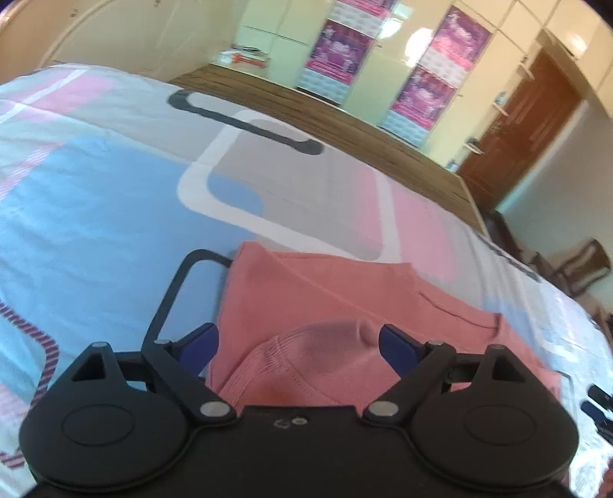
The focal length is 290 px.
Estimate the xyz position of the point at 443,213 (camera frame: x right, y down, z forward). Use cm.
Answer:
(23.8, -8.1, 43.1)

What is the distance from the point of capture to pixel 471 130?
6.411 ft

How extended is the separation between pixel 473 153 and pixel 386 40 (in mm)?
1564

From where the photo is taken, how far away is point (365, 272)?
10.57 inches

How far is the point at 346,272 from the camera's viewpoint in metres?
0.259

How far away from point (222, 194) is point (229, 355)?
159 millimetres

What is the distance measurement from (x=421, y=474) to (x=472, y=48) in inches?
99.18

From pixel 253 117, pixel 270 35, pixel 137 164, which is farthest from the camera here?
pixel 270 35

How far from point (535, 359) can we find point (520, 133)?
3.116m

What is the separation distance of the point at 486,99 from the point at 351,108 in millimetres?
1184

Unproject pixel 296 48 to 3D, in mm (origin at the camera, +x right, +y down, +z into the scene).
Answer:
(-39, -1598, 1710)

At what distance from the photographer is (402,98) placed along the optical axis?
1.886 metres

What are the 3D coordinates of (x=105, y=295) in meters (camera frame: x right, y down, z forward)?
(-0.138, 0.024, 0.165)

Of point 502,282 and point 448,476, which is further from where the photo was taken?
point 502,282

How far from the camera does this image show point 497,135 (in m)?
2.252

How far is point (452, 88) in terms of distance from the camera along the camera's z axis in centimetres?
172.1

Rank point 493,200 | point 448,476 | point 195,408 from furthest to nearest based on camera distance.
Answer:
point 493,200, point 195,408, point 448,476

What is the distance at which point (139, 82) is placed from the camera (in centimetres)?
33.7

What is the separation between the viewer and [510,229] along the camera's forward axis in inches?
106.13

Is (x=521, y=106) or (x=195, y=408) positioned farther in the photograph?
(x=521, y=106)

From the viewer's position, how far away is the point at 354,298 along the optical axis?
0.244 m

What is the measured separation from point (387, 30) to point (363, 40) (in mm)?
212

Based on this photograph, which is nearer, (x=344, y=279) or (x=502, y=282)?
(x=344, y=279)
